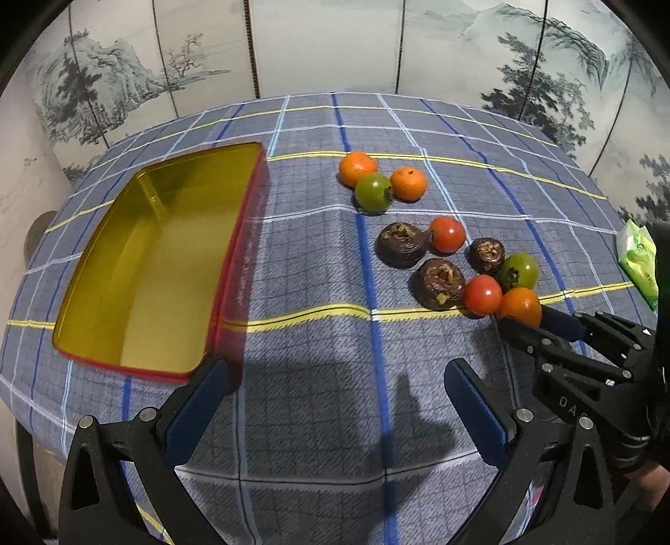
35 cm — is the open red toffee tin @ (126, 260) closer than that to the camera? Return a boolean.
True
Which sits in front relative to the camera, the surface at (401, 357) or the surface at (140, 192)?
The surface at (401, 357).
From the viewpoint of this shot, is the surface at (532, 238) under 40 cm away? Return a boolean.
True
is the surface at (265, 121) behind the surface at (338, 196) depth-wise
Return a boolean.
True
depth of the surface at (556, 317)
14.0 cm.
